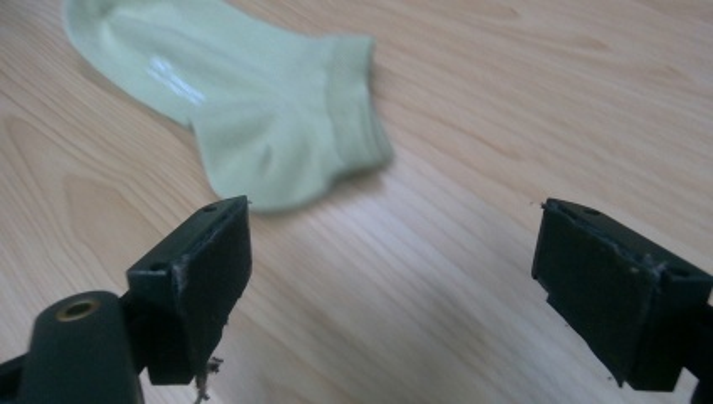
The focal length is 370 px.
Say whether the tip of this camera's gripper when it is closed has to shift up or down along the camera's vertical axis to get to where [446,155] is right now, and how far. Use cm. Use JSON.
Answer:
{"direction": "up", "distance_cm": 2.9}

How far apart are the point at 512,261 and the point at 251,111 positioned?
0.413 feet

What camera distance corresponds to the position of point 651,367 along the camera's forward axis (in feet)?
0.215

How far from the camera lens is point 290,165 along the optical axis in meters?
0.153

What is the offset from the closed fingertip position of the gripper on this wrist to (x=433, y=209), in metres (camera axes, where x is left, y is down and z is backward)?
(-0.022, -0.006, -0.032)

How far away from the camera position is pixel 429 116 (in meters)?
0.170

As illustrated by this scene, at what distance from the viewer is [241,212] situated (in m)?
0.092

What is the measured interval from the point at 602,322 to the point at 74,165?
0.665 feet

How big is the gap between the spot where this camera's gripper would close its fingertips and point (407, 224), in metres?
0.031

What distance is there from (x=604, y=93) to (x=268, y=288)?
17.7cm

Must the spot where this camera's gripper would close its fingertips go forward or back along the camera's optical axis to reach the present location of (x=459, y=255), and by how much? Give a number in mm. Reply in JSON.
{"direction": "forward", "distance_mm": 22}

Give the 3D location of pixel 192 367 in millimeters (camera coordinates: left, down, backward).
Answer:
(30, 31, -67)

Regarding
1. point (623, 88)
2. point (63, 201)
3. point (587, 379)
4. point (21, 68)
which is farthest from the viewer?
point (21, 68)

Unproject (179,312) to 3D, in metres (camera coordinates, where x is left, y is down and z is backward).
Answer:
(0.031, 0.019, -0.064)

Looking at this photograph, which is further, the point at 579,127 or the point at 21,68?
the point at 21,68

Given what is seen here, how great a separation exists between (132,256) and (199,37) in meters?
0.121

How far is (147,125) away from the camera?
17.5cm

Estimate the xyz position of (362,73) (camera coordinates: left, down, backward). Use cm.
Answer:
(-0.3, -5.9, -16.5)

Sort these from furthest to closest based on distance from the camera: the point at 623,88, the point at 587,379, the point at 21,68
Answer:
1. the point at 21,68
2. the point at 623,88
3. the point at 587,379

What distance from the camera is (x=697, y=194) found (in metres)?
0.142

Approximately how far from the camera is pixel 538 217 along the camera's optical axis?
0.140 meters

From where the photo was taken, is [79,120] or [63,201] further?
[79,120]

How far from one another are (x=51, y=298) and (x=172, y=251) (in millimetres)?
103

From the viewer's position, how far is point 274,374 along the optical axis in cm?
11.6

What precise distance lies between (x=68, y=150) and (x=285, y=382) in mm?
148

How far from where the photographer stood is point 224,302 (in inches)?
3.23

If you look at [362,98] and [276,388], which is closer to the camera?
[276,388]
